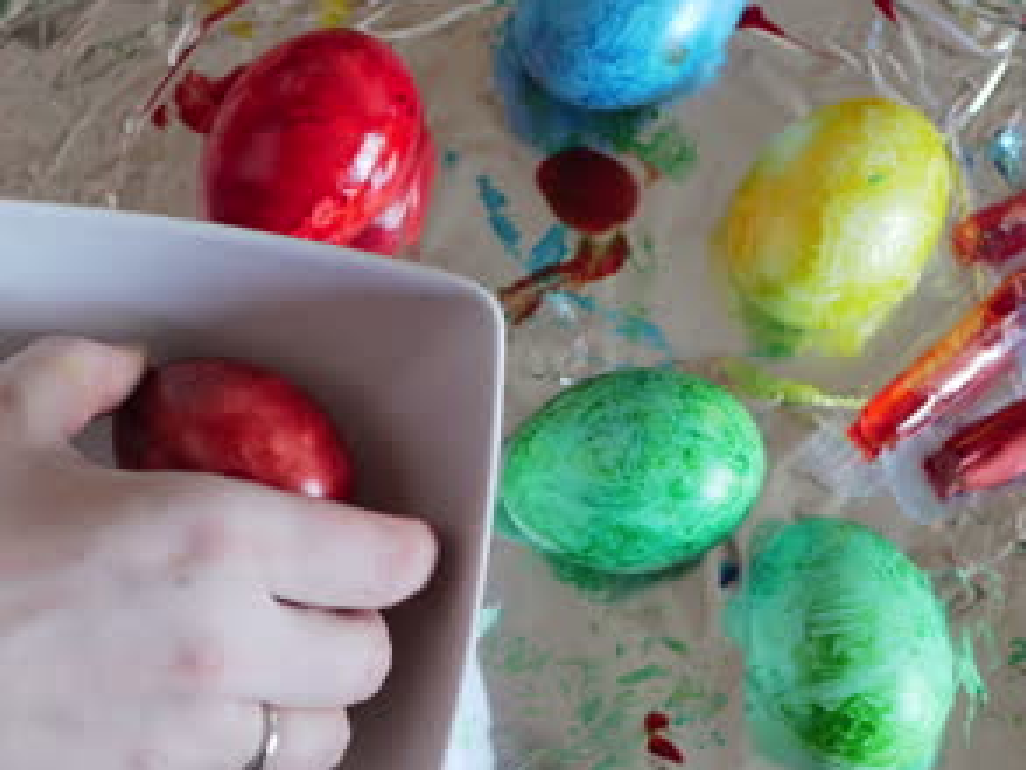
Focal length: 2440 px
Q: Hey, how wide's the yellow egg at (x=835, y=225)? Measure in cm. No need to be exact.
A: 4 cm
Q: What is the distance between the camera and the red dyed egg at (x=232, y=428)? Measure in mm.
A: 462 mm
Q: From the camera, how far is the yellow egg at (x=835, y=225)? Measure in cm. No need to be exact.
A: 53 cm
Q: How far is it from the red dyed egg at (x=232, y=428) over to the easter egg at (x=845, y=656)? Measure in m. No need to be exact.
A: 0.13 m
